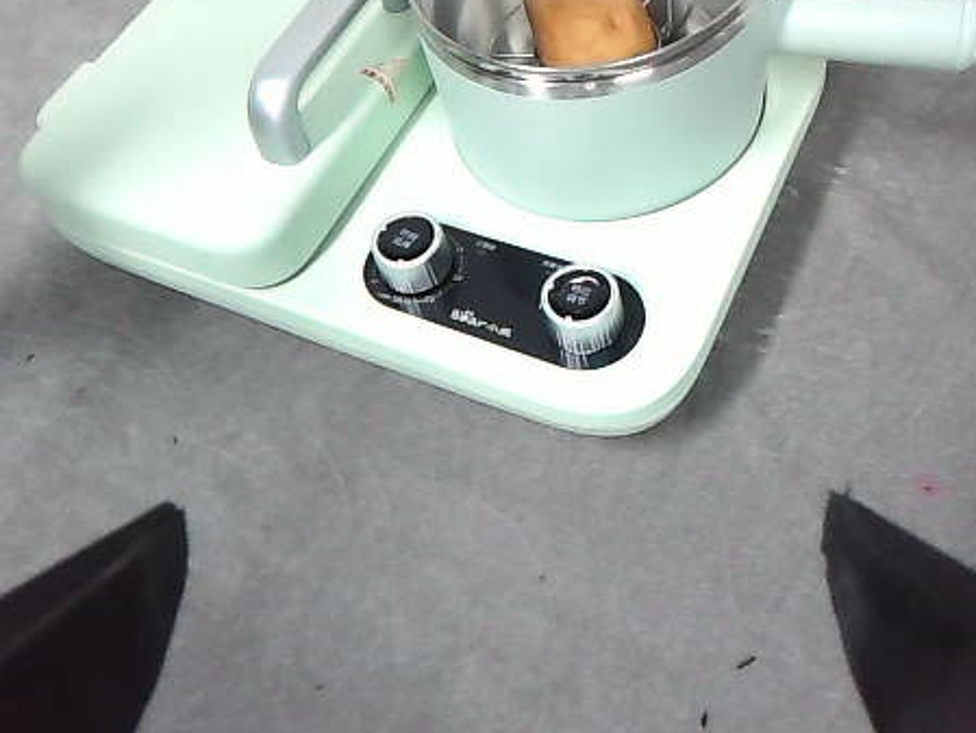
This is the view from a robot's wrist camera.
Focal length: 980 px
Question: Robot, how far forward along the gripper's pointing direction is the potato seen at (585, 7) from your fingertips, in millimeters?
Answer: 320 mm.

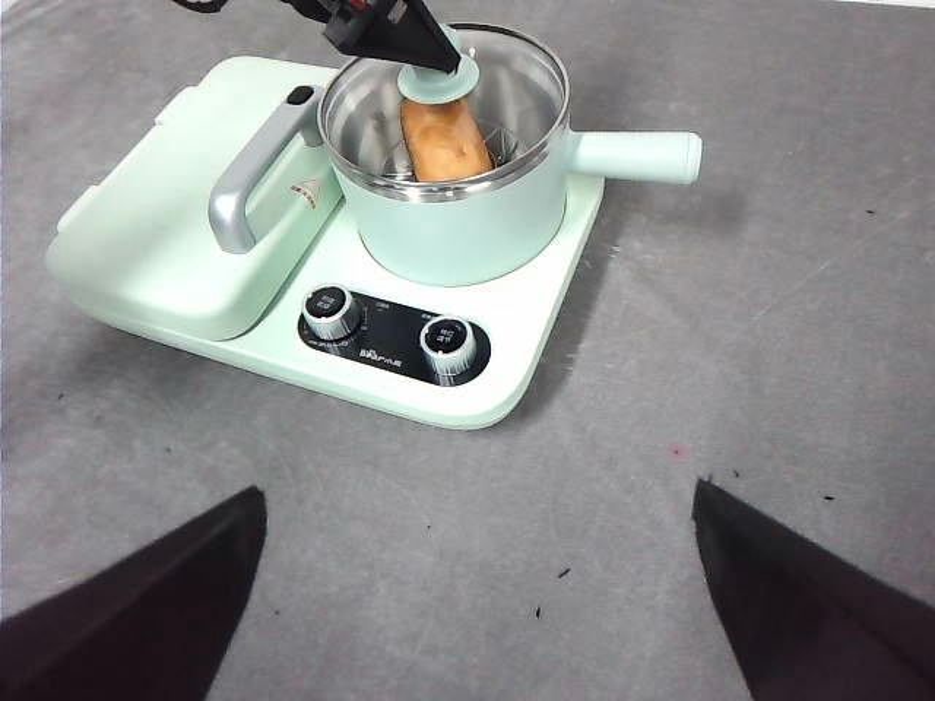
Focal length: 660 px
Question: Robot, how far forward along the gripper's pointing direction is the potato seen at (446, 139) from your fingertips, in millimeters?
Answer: 320 mm.

